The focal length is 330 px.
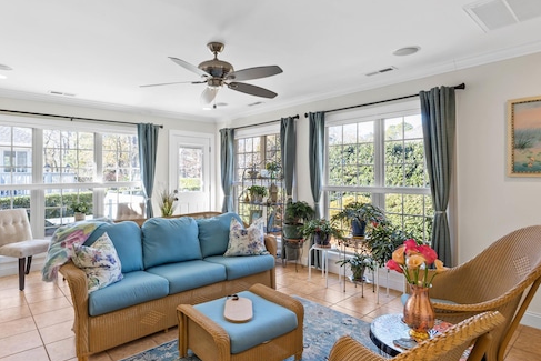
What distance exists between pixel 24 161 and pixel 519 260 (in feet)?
18.9

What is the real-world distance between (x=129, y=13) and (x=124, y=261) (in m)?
2.10

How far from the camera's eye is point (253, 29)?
262cm

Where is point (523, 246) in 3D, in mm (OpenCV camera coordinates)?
(1703, 438, 2389)

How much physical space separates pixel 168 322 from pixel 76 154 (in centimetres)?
348

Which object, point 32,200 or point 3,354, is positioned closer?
point 3,354

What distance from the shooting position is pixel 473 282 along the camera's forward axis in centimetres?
255

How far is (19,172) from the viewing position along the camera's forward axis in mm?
4558

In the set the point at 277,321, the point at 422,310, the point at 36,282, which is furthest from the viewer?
the point at 36,282

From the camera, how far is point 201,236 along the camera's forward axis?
371 cm

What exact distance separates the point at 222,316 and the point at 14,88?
4187 mm

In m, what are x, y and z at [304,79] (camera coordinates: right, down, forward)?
(0.42, -1.26, 4.12)

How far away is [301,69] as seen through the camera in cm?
371

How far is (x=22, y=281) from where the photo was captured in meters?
3.82

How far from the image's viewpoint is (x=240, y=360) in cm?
217

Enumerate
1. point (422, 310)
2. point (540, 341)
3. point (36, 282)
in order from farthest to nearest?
point (36, 282) → point (540, 341) → point (422, 310)

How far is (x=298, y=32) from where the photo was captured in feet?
8.96

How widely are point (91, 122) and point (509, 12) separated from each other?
529cm

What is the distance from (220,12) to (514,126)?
9.52 ft

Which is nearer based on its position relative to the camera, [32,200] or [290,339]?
[290,339]

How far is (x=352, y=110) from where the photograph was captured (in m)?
4.54

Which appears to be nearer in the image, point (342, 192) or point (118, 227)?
point (118, 227)

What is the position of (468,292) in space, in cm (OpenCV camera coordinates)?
(144, 82, 257)
